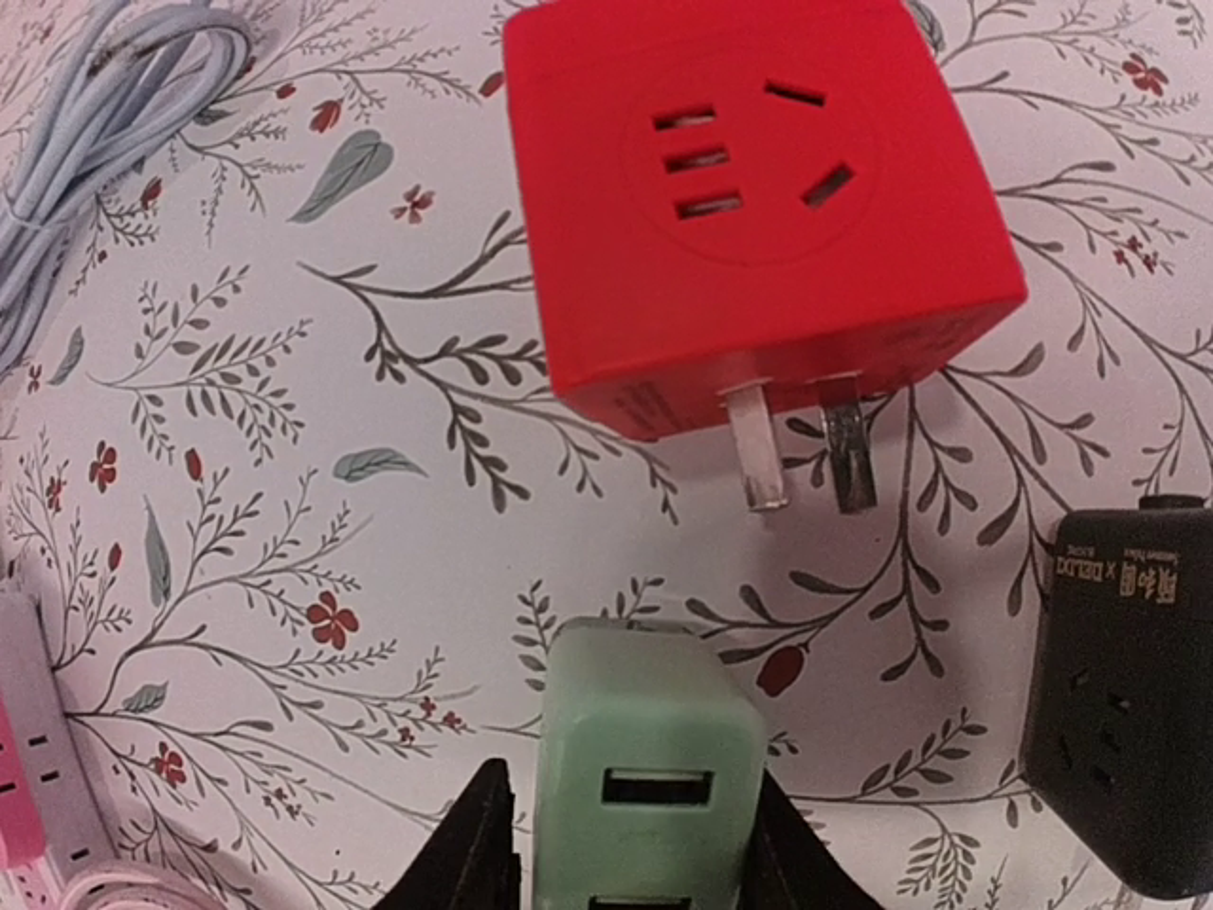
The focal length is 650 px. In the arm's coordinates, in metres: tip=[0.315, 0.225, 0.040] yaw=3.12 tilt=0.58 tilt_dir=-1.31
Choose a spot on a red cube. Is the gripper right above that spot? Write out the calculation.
Red cube: pixel (749, 211)
Where the gripper would land: (617, 785)
Error right in the picture ≈ 0.022 m
Error up in the picture ≈ 0.076 m
Picture right, in the arm's axes = (cos(yaw), sin(yaw)) = (cos(3.12), sin(3.12)) = (-1.000, 0.022)
Picture up, in the arm's axes = (-sin(yaw), cos(yaw)) = (-0.022, -1.000)
Move = error right × picture right + error up × picture up = 0.022 × (-1.000, 0.022) + 0.076 × (-0.022, -1.000) = (-0.024, -0.076) m
Goal = tip + move = (0.315, 0.225) + (-0.024, -0.076) = (0.291, 0.149) m
Length of the move = √((-0.024)² + (-0.076)²) = 0.080 m
Lined up (within 0.02 m)? 0.080 ≥ 0.02, so no
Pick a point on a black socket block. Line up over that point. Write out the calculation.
Black socket block: pixel (1128, 704)
Where the gripper would land: (617, 785)
Error right in the picture ≈ 0.080 m
Error up in the picture ≈ 0.010 m
Picture right, in the arm's axes = (cos(yaw), sin(yaw)) = (cos(3.12), sin(3.12)) = (-1.000, 0.022)
Picture up, in the arm's axes = (-sin(yaw), cos(yaw)) = (-0.022, -1.000)
Move = error right × picture right + error up × picture up = 0.080 × (-1.000, 0.022) + 0.010 × (-0.022, -1.000) = (-0.080, -0.008) m
Goal = tip + move = (0.315, 0.225) + (-0.080, -0.008) = (0.235, 0.217) m
Length of the move = √((-0.080)² + (-0.008)²) = 0.080 m
Already lined up (within 0.02 m)? 0.080 ≥ 0.02, so no
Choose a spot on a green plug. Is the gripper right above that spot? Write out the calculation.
Green plug: pixel (643, 749)
Where the gripper would land: (617, 785)
Error right in the picture ≈ 0.008 m
Error up in the picture ≈ 0.016 m
Picture right, in the arm's axes = (cos(yaw), sin(yaw)) = (cos(3.12), sin(3.12)) = (-1.000, 0.022)
Picture up, in the arm's axes = (-sin(yaw), cos(yaw)) = (-0.022, -1.000)
Move = error right × picture right + error up × picture up = 0.008 × (-1.000, 0.022) + 0.016 × (-0.022, -1.000) = (-0.008, -0.016) m
Goal = tip + move = (0.315, 0.225) + (-0.008, -0.016) = (0.307, 0.209) m
Length of the move = √((-0.008)² + (-0.016)²) = 0.018 m
Lined up (within 0.02 m)? 0.018 < 0.02, so yes
